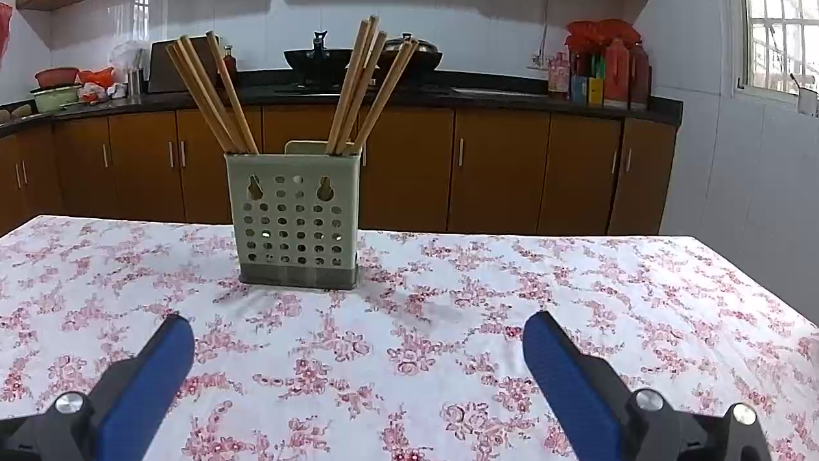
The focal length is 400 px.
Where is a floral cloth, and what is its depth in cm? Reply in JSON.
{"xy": [362, 456], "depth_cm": 21.8}
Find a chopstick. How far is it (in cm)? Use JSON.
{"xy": [395, 70], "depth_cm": 31.9}
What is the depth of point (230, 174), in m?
0.381
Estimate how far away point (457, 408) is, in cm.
25.7
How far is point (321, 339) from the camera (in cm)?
33.4
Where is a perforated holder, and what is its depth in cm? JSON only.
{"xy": [294, 202], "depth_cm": 38.9}
